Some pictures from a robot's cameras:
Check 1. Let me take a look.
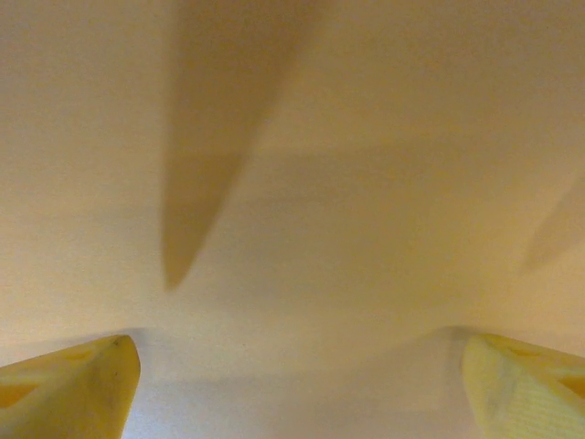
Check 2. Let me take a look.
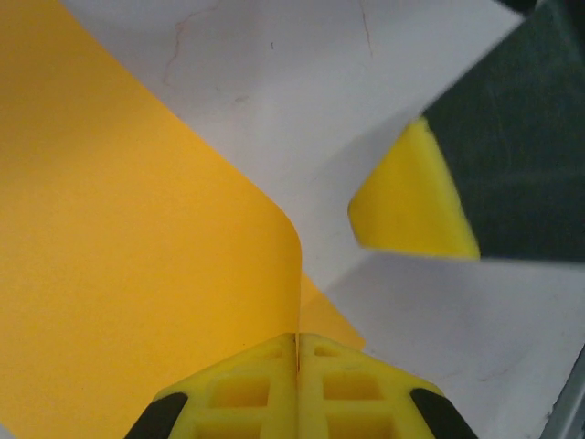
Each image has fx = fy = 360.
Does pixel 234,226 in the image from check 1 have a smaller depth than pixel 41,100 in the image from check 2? yes
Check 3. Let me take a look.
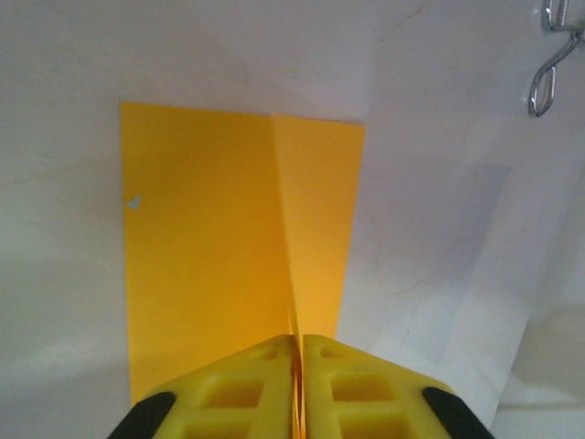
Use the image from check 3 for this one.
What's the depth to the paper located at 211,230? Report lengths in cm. 11.3
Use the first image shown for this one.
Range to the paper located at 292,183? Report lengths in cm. 8.2
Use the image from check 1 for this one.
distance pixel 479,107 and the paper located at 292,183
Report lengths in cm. 4.3
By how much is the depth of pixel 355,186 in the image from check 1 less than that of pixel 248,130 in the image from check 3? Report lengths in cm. 3.1
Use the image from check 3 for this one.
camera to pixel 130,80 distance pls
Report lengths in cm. 8.6
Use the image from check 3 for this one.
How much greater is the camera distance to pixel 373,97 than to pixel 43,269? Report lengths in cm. 6.9
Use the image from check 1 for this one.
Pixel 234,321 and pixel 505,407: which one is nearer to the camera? pixel 505,407
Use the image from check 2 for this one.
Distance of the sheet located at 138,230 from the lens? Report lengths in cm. 12.8
